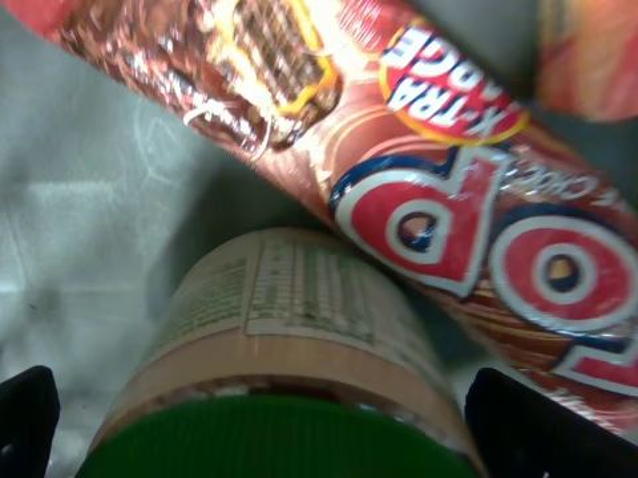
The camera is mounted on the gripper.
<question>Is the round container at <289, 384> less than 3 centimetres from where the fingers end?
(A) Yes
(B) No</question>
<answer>B</answer>
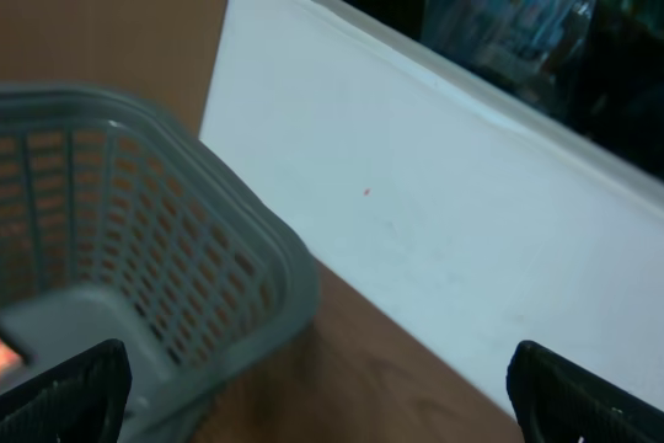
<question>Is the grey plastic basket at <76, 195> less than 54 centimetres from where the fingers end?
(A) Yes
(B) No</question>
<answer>A</answer>
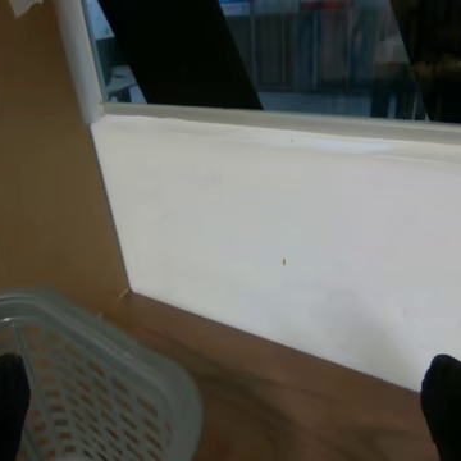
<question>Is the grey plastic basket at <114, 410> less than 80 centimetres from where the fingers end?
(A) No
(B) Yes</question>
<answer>B</answer>
